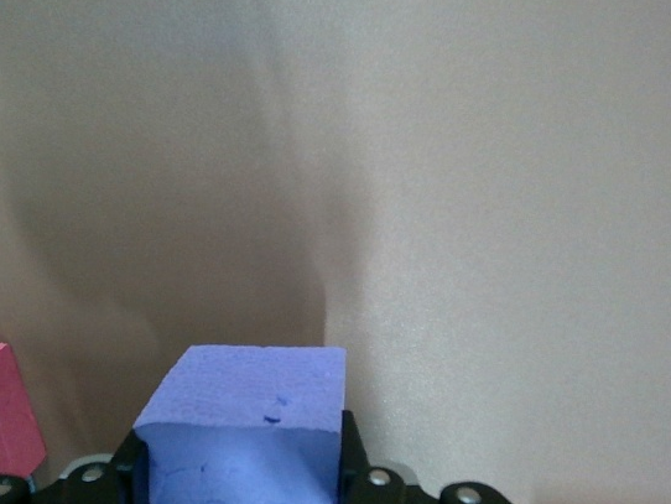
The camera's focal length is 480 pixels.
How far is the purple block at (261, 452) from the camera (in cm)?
13.0
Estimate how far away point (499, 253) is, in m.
0.193
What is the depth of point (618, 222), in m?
0.188
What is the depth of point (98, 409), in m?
0.221
